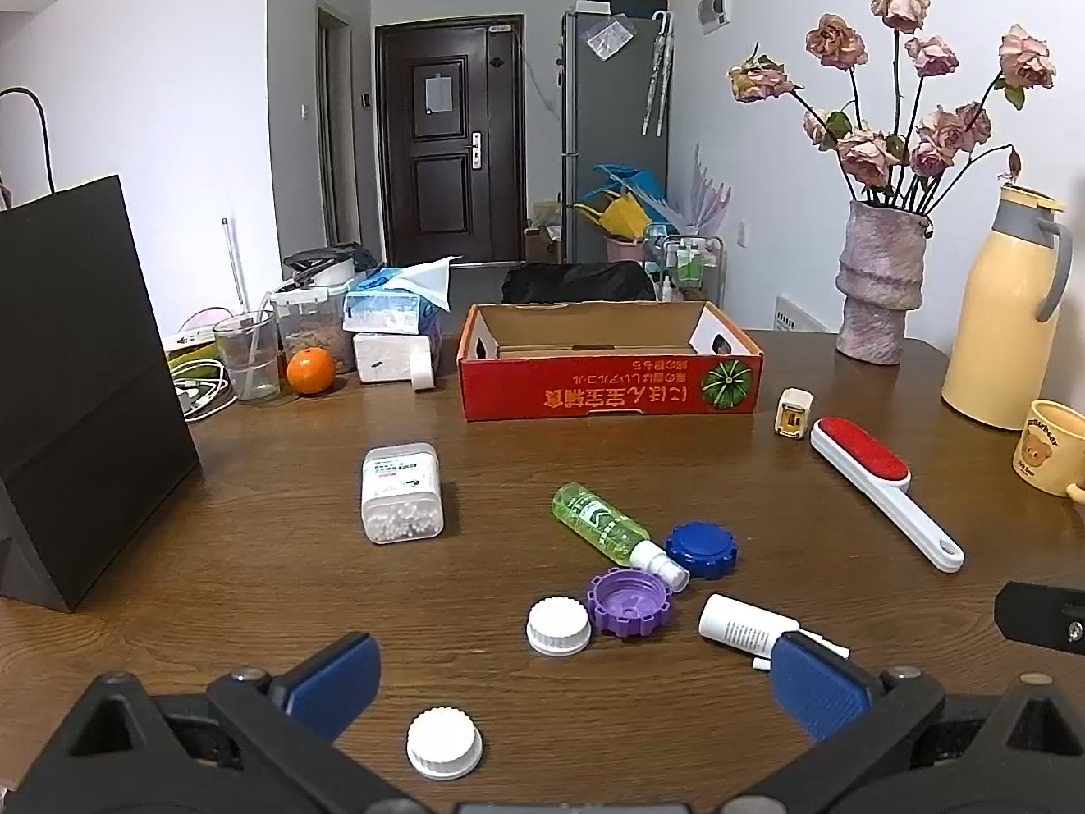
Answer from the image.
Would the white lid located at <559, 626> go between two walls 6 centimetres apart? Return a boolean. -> True
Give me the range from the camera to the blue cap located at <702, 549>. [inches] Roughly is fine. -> About 17 inches.
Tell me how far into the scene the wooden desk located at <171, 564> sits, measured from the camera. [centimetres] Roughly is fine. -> About 44 centimetres.
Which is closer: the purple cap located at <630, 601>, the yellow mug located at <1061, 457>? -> The purple cap.
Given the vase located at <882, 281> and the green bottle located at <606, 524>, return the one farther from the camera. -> The vase.
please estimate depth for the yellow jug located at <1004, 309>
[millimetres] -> About 607 millimetres.
